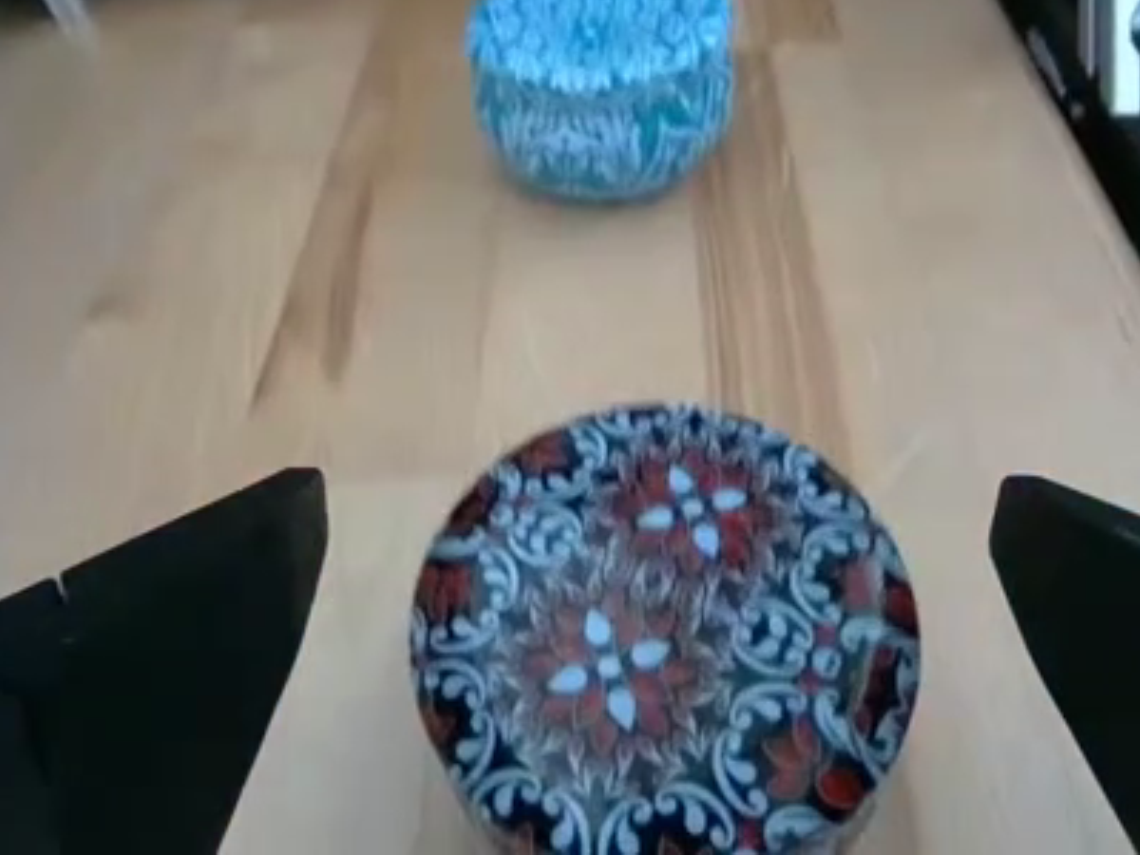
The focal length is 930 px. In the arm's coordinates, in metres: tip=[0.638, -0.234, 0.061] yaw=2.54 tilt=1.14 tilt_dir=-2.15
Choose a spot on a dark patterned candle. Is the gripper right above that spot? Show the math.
Dark patterned candle: pixel (665, 619)
Going straight down, the gripper lands at: (654, 541)
Offset right in the image: about 0.000 m
Offset up in the image: about -0.011 m
Image right, in the arm's axes = (cos(yaw), sin(yaw)) = (cos(2.54), sin(2.54)) = (-0.824, 0.566)
Image up, in the arm's axes = (-sin(yaw), cos(yaw)) = (-0.566, -0.824)
Move = offset right * image right + offset up * image up = 0.000 * (-0.824, 0.566) + (-0.011) * (-0.566, -0.824) = (0.006, 0.009) m
Target = tip + move = (0.638, -0.234) + (0.006, 0.009) = (0.644, -0.225) m
Length of the move = sqrt(0.006^2 + 0.009^2) = 0.011 m
Lined up (within 0.02 m)? 0.011 < 0.02, so yes
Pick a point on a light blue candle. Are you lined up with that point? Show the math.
Light blue candle: pixel (605, 69)
Going straight down, the gripper lands at: (654, 541)
Offset right in the image: about -0.003 m
Offset up in the image: about 0.119 m
Image right, in the arm's axes = (cos(yaw), sin(yaw)) = (cos(2.54), sin(2.54)) = (-0.824, 0.566)
Image up, in the arm's axes = (-sin(yaw), cos(yaw)) = (-0.566, -0.824)
Move = offset right * image right + offset up * image up = -0.003 * (-0.824, 0.566) + 0.119 * (-0.566, -0.824) = (-0.065, -0.100) m
Target = tip + move = (0.638, -0.234) + (-0.065, -0.100) = (0.573, -0.334) m
Length of the move = sqrt((-0.065)^2 + (-0.100)^2) = 0.119 m
Lined up (within 0.02 m)? 0.119 >= 0.02, so no
